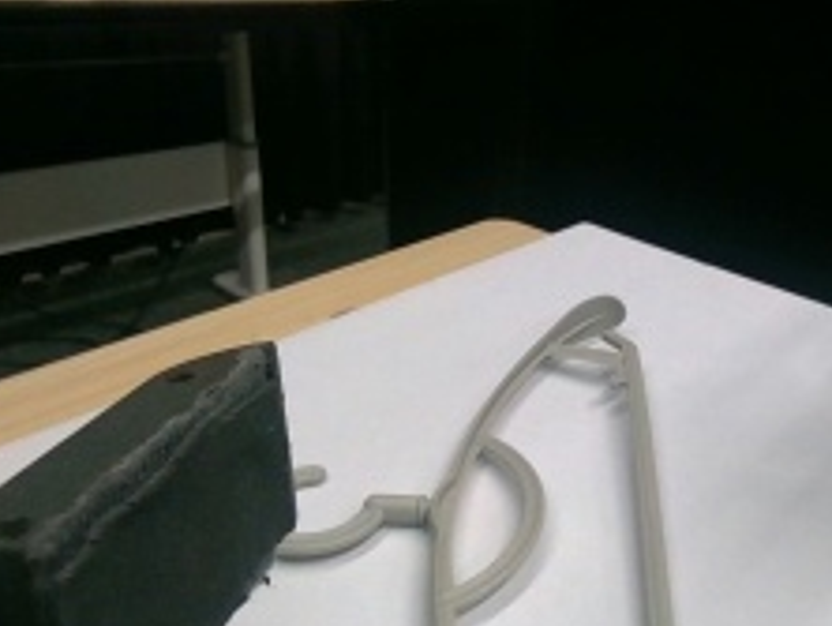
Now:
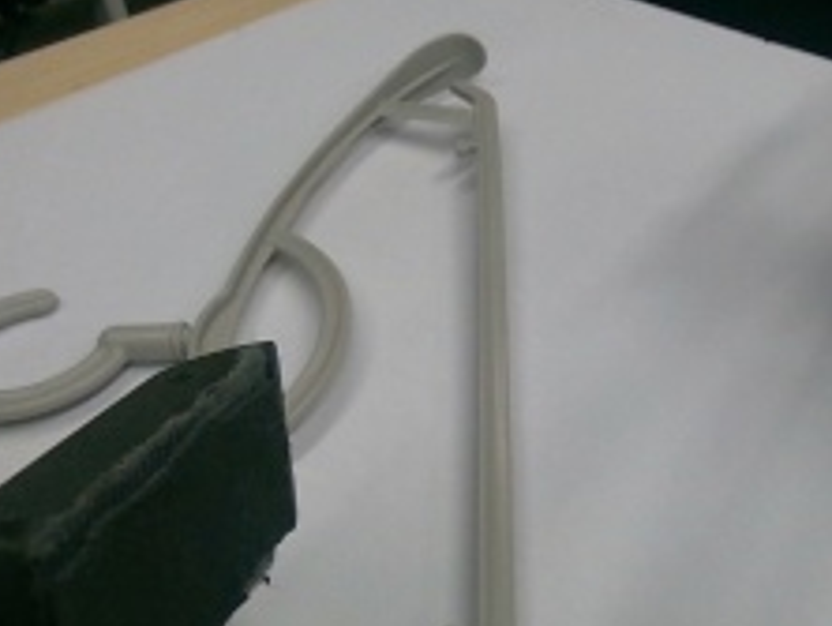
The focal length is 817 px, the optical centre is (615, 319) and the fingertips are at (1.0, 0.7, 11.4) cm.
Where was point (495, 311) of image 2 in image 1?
[649, 505]
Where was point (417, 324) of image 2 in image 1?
[590, 511]
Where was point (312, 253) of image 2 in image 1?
[510, 451]
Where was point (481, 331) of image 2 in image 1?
[641, 520]
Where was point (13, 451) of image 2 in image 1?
[308, 579]
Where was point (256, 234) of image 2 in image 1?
[468, 436]
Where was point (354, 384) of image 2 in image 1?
[548, 551]
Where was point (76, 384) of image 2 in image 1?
[351, 534]
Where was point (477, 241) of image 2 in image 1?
[629, 453]
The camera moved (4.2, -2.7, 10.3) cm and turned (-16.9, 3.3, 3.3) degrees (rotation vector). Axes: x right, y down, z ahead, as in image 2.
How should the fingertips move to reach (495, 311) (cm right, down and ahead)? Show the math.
Same point in image 1: (649, 505)
Lens distortion: small
With the camera's turn undone = (649, 505) rotated by (16.9, -3.3, -3.3) degrees = (605, 260)
Parallax in x = 605 − 495 = 110 px
Pixels from centre = 605 − 615 = -10 px
Depth = (focal length × move right − pixels from centre × move ahead) ÷ parallax = (817 × 4.2 − (-10) × 10.3) ÷ 110 = (3431.4 − (-103)) ÷ 110 = 3534.4 ÷ 110 = 32.1 cm
Right of the camera = (x − centre x) × depth ÷ focal length = (495 − 615) × 32.1 ÷ 817 = -4.7 cm
Down from the camera = (y − centre y) × depth ÷ focal length = (311 − 319) × 32.1 ÷ 817 = -0.3 cm
From the fingertips = (right, down, depth) − fingertips = (-4.7, -0.3, 32.1) − (1.0, 0.7, 11.4) = (-5.7, -1.0, 20.7) cm
Between the fingers? no
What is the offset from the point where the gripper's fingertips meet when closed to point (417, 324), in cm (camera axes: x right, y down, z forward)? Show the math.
Same point in image 1: (590, 511)
Lens distortion: small
With the camera's turn undone = (590, 511) rotated by (16.9, -3.3, -3.3) degrees = (548, 269)
Parallax in x = 548 − 417 = 131 px
Pixels from centre = 548 − 615 = -67 px
Depth = (focal length × move right − pixels from centre × move ahead) ÷ parallax = (817 × 4.2 − (-67) × 10.3) ÷ 131 = (3431.4 − (-690.1)) ÷ 131 = 4121.5 ÷ 131 = 31.5 cm
Right of the camera = (x − centre x) × depth ÷ focal length = (417 − 615) × 31.5 ÷ 817 = -7.6 cm
Down from the camera = (y − centre y) × depth ÷ focal length = (324 − 319) × 31.5 ÷ 817 = 0.2 cm
From the fingertips = (right, down, depth) − fingertips = (-7.6, 0.2, 31.5) − (1.0, 0.7, 11.4) = (-8.6, -0.5, 20.1) cm
Between the fingers? no
